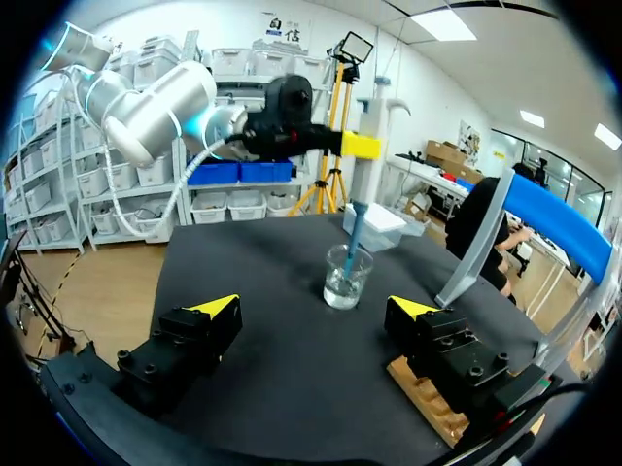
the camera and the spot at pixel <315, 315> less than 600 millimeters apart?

yes

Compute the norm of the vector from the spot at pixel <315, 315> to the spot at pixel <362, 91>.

~2545 millimeters

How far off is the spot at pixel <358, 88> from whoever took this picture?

~1997 millimeters

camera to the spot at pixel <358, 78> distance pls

~1456 millimeters

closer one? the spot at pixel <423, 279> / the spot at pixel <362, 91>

the spot at pixel <423, 279>

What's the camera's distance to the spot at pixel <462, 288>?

~338 millimeters

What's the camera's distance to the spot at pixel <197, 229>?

~439 millimeters

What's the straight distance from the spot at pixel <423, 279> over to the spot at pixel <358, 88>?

~2400 millimeters

